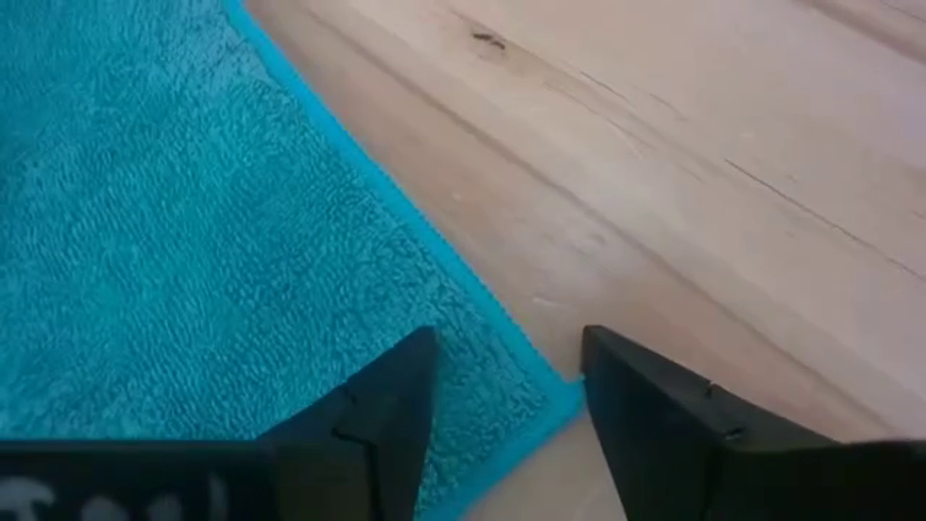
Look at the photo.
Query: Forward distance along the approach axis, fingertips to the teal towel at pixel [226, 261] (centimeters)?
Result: 1.7 cm
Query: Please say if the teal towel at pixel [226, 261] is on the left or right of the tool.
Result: left
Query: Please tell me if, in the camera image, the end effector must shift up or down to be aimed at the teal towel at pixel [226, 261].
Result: up
